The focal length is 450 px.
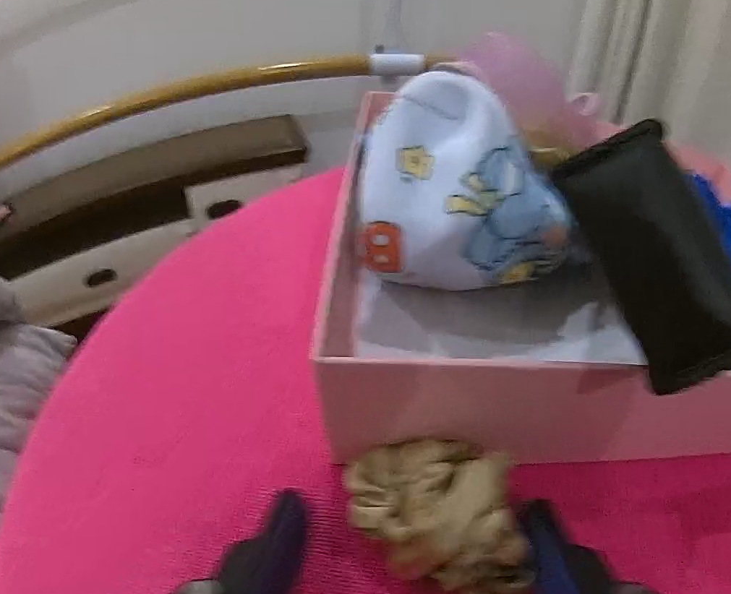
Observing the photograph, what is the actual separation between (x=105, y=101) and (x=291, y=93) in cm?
59.6

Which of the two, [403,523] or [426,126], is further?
[426,126]

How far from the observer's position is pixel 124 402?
0.163m

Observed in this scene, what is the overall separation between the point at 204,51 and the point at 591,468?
1.467 meters

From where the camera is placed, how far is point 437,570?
0.105m

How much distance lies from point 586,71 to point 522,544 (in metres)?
1.686

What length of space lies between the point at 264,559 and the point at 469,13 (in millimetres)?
1659

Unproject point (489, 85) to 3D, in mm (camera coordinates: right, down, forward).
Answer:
(60, -113, 217)

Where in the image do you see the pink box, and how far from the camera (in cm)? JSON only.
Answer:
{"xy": [556, 416], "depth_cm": 12.3}

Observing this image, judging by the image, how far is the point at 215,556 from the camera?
11.8 centimetres

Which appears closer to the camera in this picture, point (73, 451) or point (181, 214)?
point (73, 451)

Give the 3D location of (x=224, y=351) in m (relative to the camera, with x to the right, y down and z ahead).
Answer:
(-0.058, 0.021, 0.183)

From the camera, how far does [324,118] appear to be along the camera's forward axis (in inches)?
57.67

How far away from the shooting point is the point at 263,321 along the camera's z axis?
0.196 metres

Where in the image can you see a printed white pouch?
(454, 203)

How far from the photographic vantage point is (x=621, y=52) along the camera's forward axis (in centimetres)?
111.7

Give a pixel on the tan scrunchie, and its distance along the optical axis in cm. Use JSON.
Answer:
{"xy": [437, 518], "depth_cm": 10.6}

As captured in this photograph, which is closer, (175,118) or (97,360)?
(97,360)

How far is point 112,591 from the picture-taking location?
0.106 m

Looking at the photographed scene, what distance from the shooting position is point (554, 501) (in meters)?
0.129
